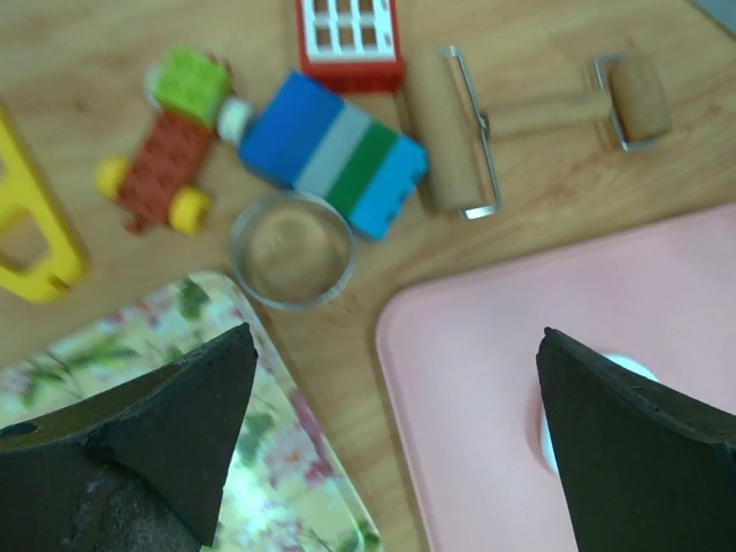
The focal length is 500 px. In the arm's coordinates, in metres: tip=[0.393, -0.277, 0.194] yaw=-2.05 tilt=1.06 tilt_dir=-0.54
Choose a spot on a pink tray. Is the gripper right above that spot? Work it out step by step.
Pink tray: pixel (671, 293)
Where the gripper would land: (368, 350)
Error right in the picture ≈ 0.217 m
Error up in the picture ≈ 0.043 m
Picture right, in the arm's axes = (cos(yaw), sin(yaw)) = (cos(-2.05), sin(-2.05)) = (-0.461, -0.887)
Picture up, in the arm's axes = (-sin(yaw), cos(yaw)) = (0.887, -0.461)
Move = error right × picture right + error up × picture up = 0.217 × (-0.461, -0.887) + 0.043 × (0.887, -0.461) = (-0.062, -0.212) m
Goal = tip + move = (0.393, -0.277) + (-0.062, -0.212) = (0.331, -0.489) m
Distance to move = √((-0.062)² + (-0.212)²) = 0.221 m
Lined up (within 0.02 m)? 0.221 ≥ 0.02, so no
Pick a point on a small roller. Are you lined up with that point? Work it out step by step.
Small roller: pixel (627, 100)
Where the gripper would land: (368, 350)
Error right in the picture ≈ 0.176 m
Error up in the picture ≈ 0.175 m
Picture right, in the arm's axes = (cos(yaw), sin(yaw)) = (cos(-2.05), sin(-2.05)) = (-0.461, -0.887)
Picture up, in the arm's axes = (-sin(yaw), cos(yaw)) = (0.887, -0.461)
Move = error right × picture right + error up × picture up = 0.176 × (-0.461, -0.887) + 0.175 × (0.887, -0.461) = (0.074, -0.237) m
Goal = tip + move = (0.393, -0.277) + (0.074, -0.237) = (0.467, -0.514) m
Distance to move = √(0.074² + (-0.237)²) = 0.248 m
Lined up (within 0.02 m)? 0.248 ≥ 0.02, so no
